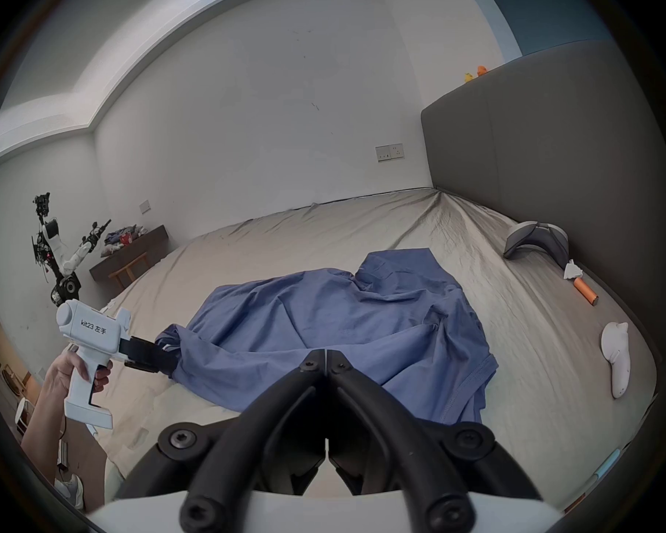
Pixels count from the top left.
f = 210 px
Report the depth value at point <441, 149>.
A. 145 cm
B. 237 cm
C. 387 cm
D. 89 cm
D. 89 cm
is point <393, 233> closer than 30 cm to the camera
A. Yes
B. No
B. No
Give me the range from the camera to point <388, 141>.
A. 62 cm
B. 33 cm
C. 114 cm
C. 114 cm
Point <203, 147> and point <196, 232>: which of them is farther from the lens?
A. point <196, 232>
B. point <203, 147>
A. point <196, 232>
